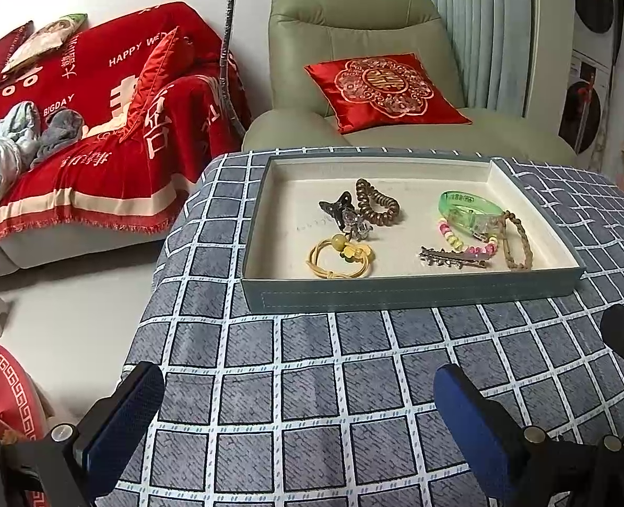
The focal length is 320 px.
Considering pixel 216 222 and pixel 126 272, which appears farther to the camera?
pixel 126 272

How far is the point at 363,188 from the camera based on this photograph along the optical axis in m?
0.31

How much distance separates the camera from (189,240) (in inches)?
11.59

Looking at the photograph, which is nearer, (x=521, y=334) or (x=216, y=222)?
(x=521, y=334)

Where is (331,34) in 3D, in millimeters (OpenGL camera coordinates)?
(84, 833, -1021)

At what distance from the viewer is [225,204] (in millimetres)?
345

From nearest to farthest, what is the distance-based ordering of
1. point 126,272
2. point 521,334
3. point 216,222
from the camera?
1. point 521,334
2. point 216,222
3. point 126,272

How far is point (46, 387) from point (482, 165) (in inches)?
50.13

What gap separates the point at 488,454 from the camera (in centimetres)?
6.4

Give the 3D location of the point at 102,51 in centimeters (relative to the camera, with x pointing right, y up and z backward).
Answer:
(-92.9, 94.1, -101.7)

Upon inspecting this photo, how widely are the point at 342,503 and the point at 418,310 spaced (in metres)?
0.14

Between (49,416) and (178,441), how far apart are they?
1.482 ft

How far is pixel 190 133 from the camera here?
0.76 m

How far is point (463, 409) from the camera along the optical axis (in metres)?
0.08

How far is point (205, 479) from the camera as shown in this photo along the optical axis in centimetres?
14.0

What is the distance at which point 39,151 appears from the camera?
2.961 feet

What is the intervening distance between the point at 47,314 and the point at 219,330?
48.18 inches

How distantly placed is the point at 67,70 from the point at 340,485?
1.75 meters

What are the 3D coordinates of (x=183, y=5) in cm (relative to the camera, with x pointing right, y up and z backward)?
(-56.8, 115.6, -106.9)

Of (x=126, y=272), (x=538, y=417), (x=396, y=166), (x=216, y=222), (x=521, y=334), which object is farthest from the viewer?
(x=126, y=272)

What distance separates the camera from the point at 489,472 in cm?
6.0

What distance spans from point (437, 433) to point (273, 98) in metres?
1.20

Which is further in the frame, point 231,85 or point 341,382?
point 231,85
